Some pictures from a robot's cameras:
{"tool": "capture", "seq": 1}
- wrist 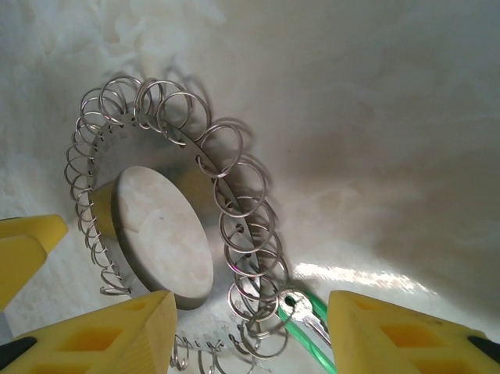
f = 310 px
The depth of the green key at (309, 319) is 129 mm.
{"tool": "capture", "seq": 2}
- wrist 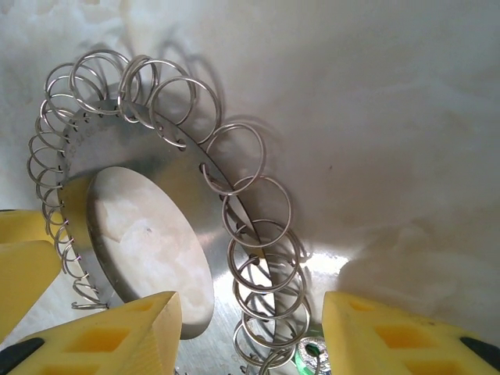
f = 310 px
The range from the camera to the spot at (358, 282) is 91 mm.
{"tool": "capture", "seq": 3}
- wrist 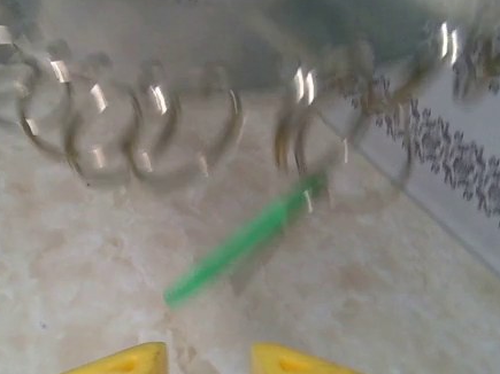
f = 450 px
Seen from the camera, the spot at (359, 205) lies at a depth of 620 mm.
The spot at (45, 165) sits 479 mm from the camera.
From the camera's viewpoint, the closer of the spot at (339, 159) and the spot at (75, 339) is the spot at (75, 339).
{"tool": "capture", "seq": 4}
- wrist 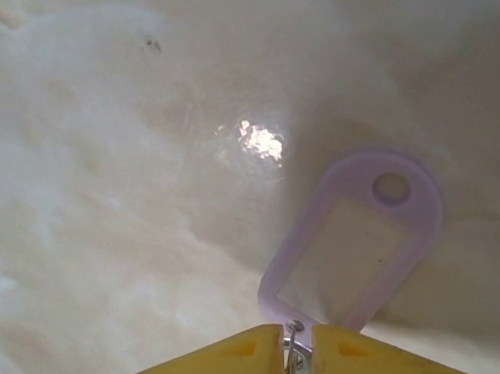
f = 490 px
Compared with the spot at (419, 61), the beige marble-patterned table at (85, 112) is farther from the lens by 30 mm.
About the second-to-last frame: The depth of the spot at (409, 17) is 76 mm.
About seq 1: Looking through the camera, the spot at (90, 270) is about 260 mm away.
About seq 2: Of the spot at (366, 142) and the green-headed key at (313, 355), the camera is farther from the green-headed key at (313, 355).
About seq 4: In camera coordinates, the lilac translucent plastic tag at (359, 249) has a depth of 90 mm.
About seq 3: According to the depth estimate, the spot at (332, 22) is 78 mm from the camera.
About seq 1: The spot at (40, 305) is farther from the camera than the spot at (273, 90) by 279 mm.
